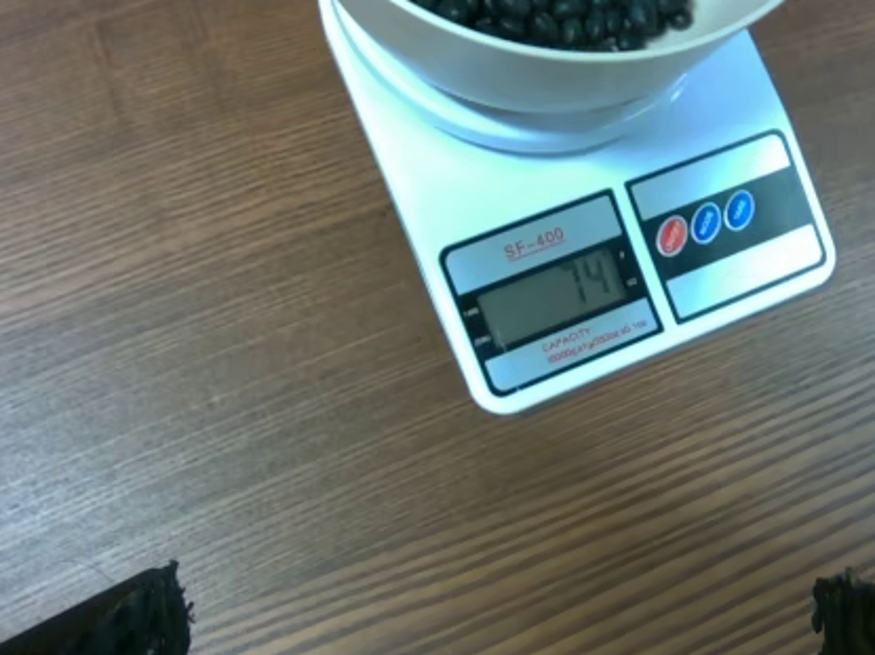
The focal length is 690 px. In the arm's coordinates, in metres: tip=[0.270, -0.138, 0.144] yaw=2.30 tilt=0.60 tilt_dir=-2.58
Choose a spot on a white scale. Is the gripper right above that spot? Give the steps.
White scale: pixel (618, 224)
Going straight down, the gripper lands at: (468, 521)
Error right in the image: about 0.051 m
Error up in the image: about 0.108 m
Image right, in the arm's axes = (cos(yaw), sin(yaw)) = (cos(2.30), sin(2.30)) = (-0.666, 0.746)
Image up, in the arm's axes = (-sin(yaw), cos(yaw)) = (-0.746, -0.666)
Move = error right * image right + error up * image up = 0.051 * (-0.666, 0.746) + 0.108 * (-0.746, -0.666) = (-0.115, -0.034) m
Target = tip + move = (0.270, -0.138) + (-0.115, -0.034) = (0.155, -0.172) m
Length of the move = sqrt((-0.115)^2 + (-0.034)^2) = 0.120 m
Lined up (within 0.02 m)? 0.120 >= 0.02, so no
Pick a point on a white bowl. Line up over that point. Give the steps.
White bowl: pixel (507, 74)
Going straight down, the gripper lands at: (468, 521)
Error right in the image: about 0.003 m
Error up in the image: about 0.121 m
Image right, in the arm's axes = (cos(yaw), sin(yaw)) = (cos(2.30), sin(2.30)) = (-0.666, 0.746)
Image up, in the arm's axes = (-sin(yaw), cos(yaw)) = (-0.746, -0.666)
Move = error right * image right + error up * image up = 0.003 * (-0.666, 0.746) + 0.121 * (-0.746, -0.666) = (-0.092, -0.078) m
Target = tip + move = (0.270, -0.138) + (-0.092, -0.078) = (0.178, -0.216) m
Length of the move = sqrt((-0.092)^2 + (-0.078)^2) = 0.121 m
Lined up to begin with (within 0.02 m)? 0.121 >= 0.02, so no
